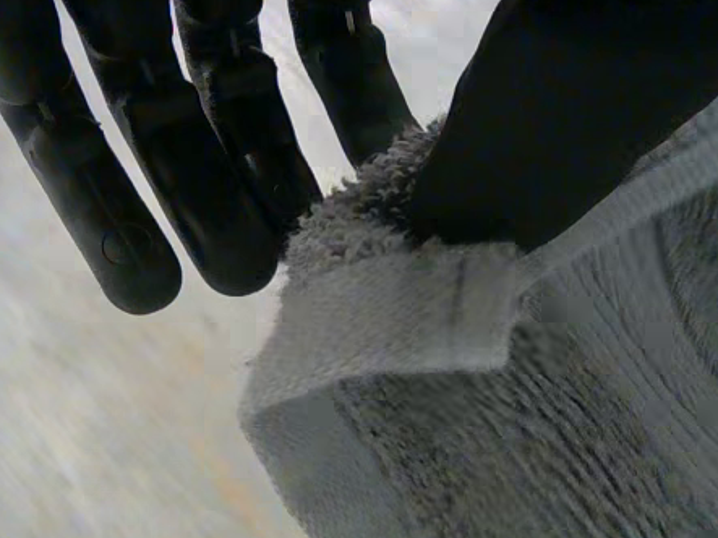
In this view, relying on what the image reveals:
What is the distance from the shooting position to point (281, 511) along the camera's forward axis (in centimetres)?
50.4

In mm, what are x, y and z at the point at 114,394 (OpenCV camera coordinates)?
(-233, 120, 583)

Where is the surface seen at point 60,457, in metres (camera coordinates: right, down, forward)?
(-0.278, 0.176, 0.565)

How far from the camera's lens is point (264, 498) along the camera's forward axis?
0.512 metres

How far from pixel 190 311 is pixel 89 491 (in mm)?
188

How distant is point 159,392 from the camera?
1.886 ft

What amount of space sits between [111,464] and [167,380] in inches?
3.57

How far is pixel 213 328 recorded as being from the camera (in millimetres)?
595

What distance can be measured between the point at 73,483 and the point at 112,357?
122 mm

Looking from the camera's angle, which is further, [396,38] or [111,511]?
[396,38]

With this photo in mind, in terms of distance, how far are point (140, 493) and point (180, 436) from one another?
0.195 ft

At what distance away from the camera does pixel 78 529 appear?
1.739 feet

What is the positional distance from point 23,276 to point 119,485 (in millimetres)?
274

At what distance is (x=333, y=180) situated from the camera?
0.646 m

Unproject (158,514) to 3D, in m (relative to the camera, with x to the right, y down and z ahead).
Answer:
(-0.172, 0.211, 0.523)

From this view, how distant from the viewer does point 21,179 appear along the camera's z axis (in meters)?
0.741

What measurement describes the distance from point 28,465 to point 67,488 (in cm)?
5.1

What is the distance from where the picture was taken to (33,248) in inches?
27.04

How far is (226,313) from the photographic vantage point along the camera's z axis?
0.599 meters
